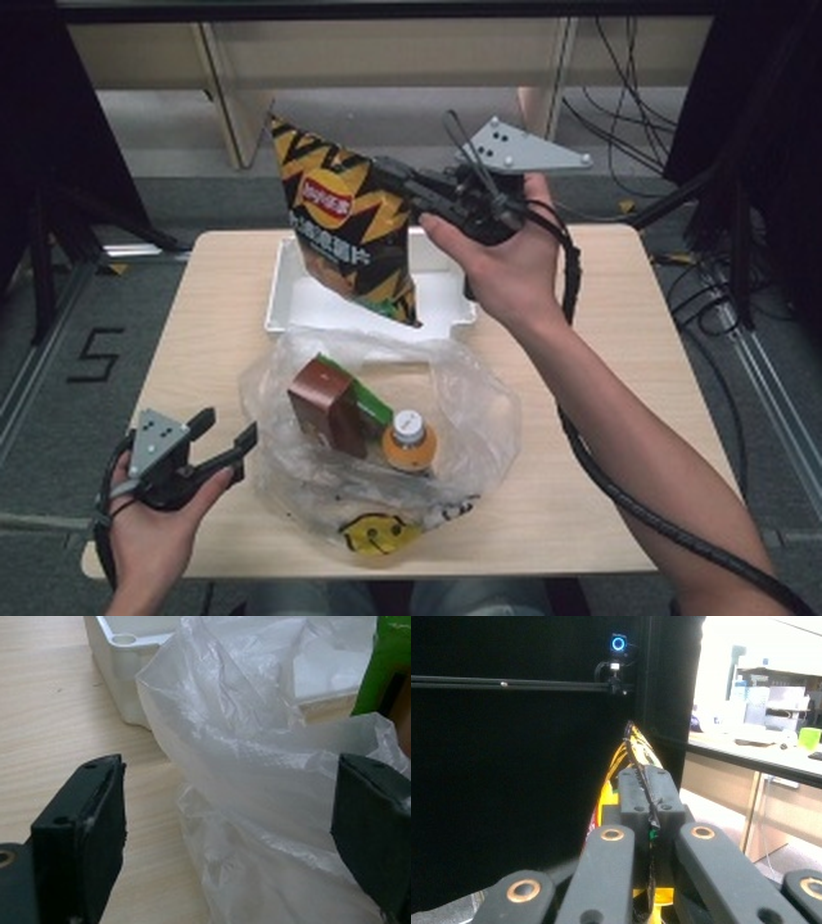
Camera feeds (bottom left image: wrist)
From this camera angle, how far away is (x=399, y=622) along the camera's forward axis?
0.15 meters

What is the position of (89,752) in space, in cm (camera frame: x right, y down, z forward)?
(-8.4, -1.3, 28.5)

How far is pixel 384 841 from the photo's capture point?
3.10 inches

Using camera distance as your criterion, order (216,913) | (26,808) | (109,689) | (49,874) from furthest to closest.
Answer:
(109,689), (26,808), (216,913), (49,874)

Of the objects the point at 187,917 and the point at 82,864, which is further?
the point at 187,917

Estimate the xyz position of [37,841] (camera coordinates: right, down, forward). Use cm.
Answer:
(-2.9, 1.2, 6.8)

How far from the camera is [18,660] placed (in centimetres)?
37.7

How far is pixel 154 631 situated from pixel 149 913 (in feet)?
1.05

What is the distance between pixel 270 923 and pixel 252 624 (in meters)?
0.15

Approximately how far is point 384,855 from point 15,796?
23.1 cm

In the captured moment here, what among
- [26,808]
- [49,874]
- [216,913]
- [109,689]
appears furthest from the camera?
[109,689]

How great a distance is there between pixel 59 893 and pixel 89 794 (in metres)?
0.02

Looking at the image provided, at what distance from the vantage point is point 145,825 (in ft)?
0.79

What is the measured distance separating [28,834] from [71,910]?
17.6 cm

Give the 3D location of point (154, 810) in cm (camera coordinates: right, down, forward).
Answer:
(-3.2, 2.5, 24.9)

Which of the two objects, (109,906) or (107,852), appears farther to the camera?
(109,906)

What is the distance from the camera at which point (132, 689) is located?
0.27m

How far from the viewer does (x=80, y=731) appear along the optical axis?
0.989 feet

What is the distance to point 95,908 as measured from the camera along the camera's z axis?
0.07 metres

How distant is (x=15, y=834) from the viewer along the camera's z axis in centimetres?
22.7

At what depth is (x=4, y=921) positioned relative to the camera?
5.2 cm

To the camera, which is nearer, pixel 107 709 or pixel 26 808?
pixel 26 808
